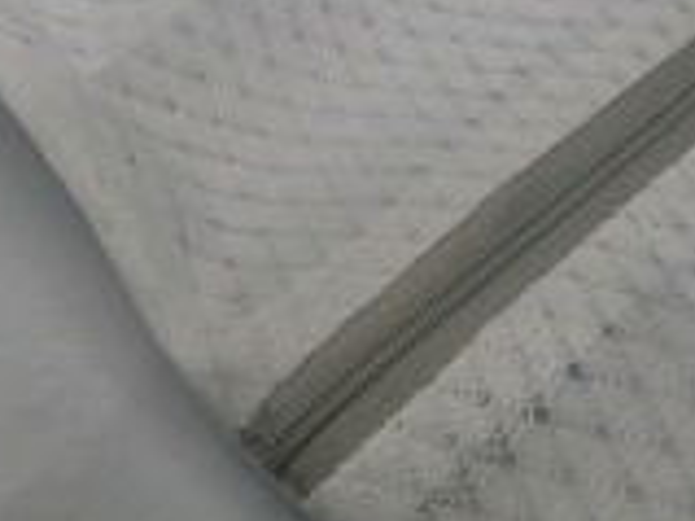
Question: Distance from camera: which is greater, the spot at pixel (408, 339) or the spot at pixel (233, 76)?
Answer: The spot at pixel (233, 76).

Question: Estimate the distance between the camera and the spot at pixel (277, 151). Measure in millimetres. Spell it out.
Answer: One hundred forty-seven millimetres.

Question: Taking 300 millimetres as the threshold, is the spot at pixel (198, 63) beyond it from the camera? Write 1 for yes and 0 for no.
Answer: 0

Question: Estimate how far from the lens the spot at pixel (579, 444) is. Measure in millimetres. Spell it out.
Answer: One hundred twenty-seven millimetres.

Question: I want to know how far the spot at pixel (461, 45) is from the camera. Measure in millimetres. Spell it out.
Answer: One hundred sixty-one millimetres.

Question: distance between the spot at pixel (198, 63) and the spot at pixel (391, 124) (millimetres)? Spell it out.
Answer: Thirty-three millimetres.

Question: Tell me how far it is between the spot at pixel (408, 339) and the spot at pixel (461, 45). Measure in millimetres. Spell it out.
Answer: Fifty-five millimetres.

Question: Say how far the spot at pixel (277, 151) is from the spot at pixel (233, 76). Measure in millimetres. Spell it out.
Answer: Sixteen millimetres.

